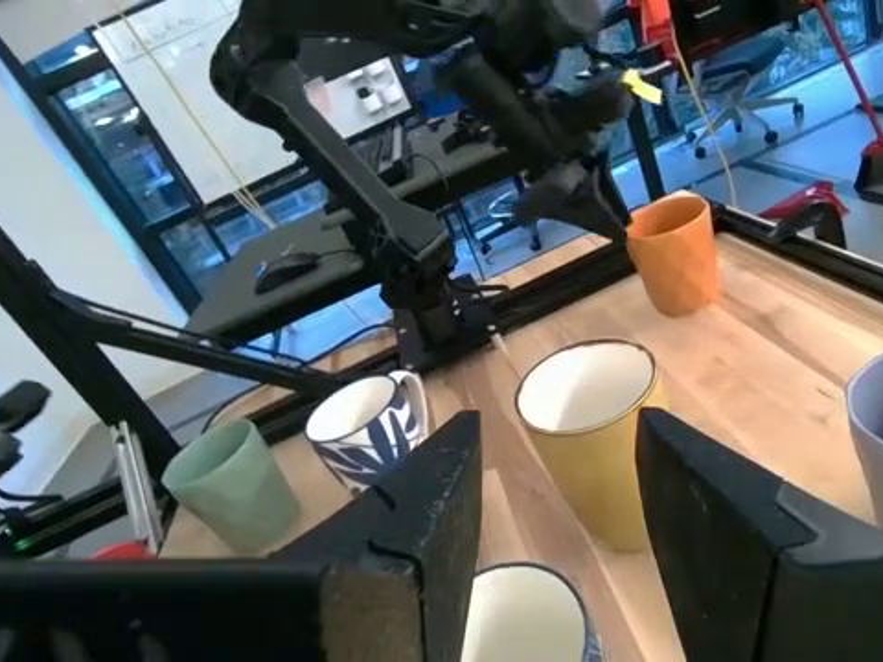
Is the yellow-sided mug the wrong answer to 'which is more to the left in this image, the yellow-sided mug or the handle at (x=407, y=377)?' yes
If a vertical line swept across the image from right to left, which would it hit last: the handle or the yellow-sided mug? the handle
